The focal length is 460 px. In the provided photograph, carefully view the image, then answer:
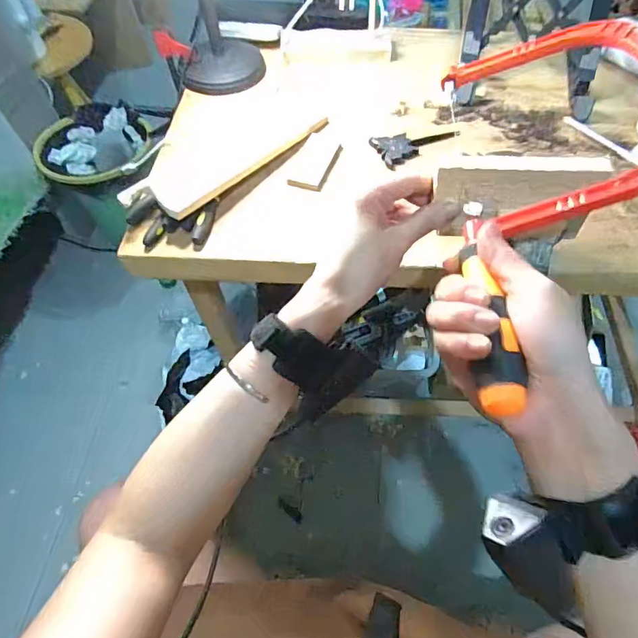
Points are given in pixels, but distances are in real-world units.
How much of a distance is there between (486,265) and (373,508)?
756 millimetres

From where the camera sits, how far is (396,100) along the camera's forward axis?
1.871 feet

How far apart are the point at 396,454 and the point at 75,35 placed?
126.3 centimetres

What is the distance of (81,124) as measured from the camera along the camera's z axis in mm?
1154

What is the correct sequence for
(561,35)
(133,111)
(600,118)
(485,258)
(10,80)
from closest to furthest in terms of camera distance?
(485,258), (561,35), (600,118), (10,80), (133,111)

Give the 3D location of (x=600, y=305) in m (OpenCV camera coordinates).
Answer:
(0.607, -0.028, 0.931)

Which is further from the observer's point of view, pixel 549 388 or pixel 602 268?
pixel 602 268

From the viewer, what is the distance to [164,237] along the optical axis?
0.46 m

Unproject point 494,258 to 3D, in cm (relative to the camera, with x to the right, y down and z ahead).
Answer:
(10.0, -3.4, 25.1)

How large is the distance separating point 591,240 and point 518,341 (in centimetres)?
28.2

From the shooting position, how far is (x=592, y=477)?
221 mm

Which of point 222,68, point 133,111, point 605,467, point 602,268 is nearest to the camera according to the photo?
point 605,467

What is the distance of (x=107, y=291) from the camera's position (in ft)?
4.17

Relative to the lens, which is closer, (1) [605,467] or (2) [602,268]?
(1) [605,467]

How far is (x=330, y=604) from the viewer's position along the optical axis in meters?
0.54

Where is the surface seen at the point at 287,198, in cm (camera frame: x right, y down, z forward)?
(-3.0, -12.5, 49.6)

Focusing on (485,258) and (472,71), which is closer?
(485,258)

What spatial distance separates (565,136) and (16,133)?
1055 millimetres

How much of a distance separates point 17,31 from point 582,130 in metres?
1.17

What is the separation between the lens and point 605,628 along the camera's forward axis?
9.30 inches

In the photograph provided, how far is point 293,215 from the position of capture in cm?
49.4

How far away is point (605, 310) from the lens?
911 millimetres

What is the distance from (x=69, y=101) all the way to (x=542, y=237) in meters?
1.32
